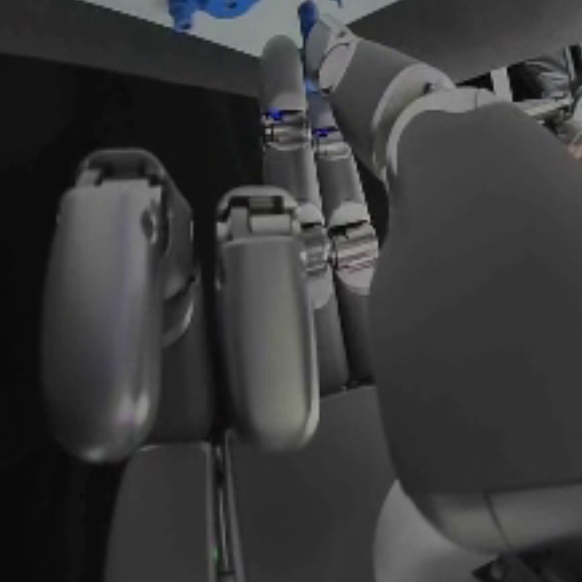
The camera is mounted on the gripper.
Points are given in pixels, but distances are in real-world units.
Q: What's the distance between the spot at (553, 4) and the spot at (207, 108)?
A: 67.4 cm
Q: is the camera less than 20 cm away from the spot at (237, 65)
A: No
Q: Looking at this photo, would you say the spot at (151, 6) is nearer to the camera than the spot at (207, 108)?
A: Yes
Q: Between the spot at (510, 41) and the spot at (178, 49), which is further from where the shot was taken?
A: The spot at (510, 41)
